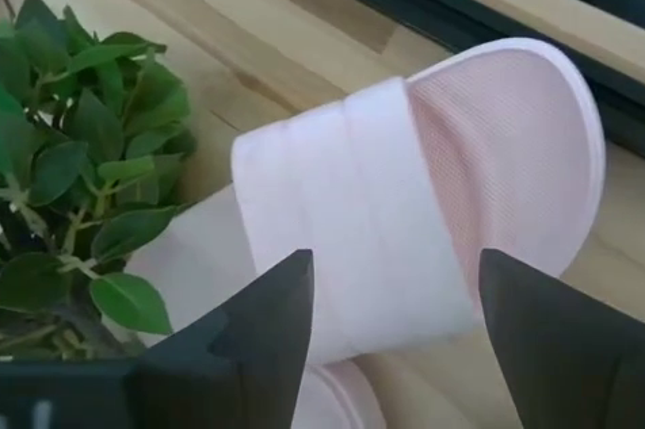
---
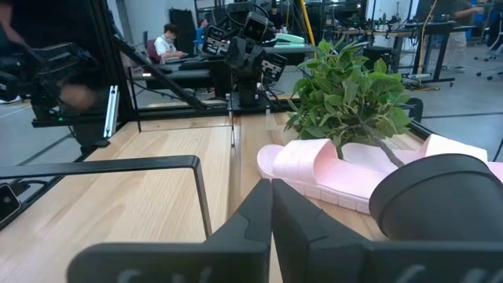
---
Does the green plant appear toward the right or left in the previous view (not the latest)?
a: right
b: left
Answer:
b: left
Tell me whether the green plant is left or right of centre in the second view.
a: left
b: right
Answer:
b: right
